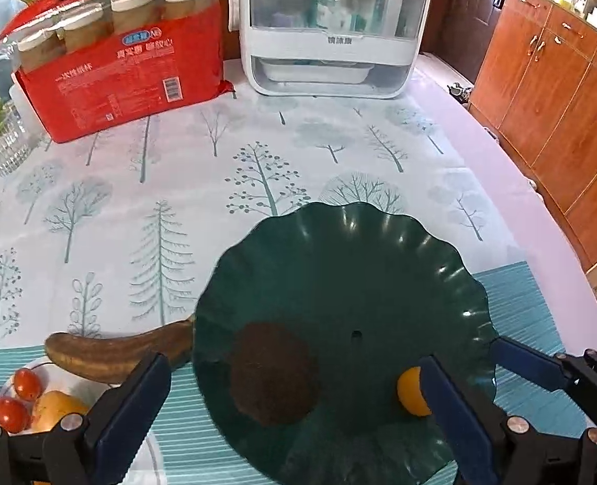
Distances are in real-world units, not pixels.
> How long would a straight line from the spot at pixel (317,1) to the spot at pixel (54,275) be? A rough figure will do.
45 cm
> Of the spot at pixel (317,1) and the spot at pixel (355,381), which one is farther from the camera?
the spot at pixel (317,1)
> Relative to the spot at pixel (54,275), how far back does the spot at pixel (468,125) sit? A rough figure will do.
19 cm
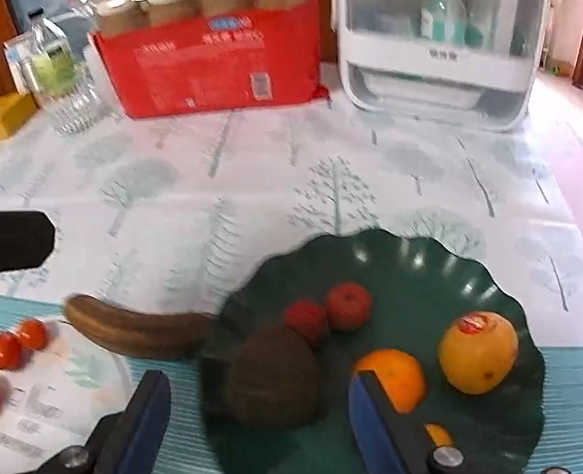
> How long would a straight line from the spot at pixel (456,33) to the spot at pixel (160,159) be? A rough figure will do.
39 cm
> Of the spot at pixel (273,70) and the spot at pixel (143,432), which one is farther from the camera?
the spot at pixel (273,70)
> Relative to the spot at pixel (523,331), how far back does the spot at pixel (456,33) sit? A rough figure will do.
14 cm
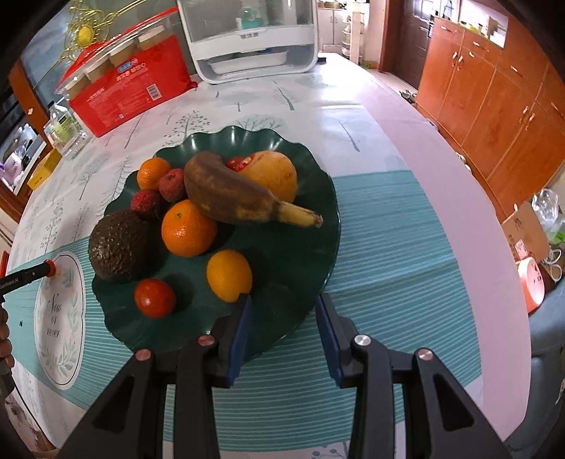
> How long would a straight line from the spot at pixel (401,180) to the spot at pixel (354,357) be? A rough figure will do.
19 cm
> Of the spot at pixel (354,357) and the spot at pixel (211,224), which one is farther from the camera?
the spot at pixel (211,224)
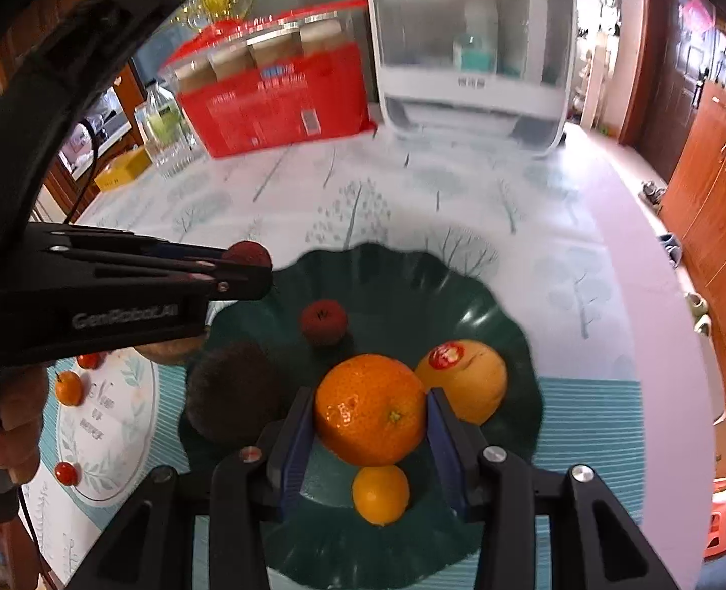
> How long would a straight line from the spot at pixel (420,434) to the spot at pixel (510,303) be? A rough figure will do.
16 cm
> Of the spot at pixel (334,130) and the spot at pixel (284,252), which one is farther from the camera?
the spot at pixel (334,130)
